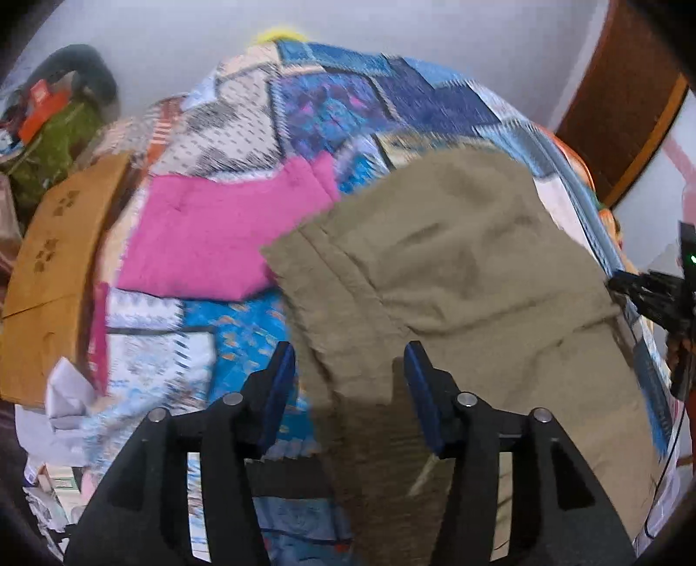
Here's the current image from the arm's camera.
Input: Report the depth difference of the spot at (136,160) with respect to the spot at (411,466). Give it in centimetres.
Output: ~34.1 cm
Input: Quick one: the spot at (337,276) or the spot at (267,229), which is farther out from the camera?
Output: the spot at (267,229)
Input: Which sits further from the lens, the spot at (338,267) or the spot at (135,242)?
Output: the spot at (135,242)
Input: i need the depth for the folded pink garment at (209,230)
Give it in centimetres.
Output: ~25.6 cm
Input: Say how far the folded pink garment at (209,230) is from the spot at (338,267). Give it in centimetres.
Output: ~17.0 cm
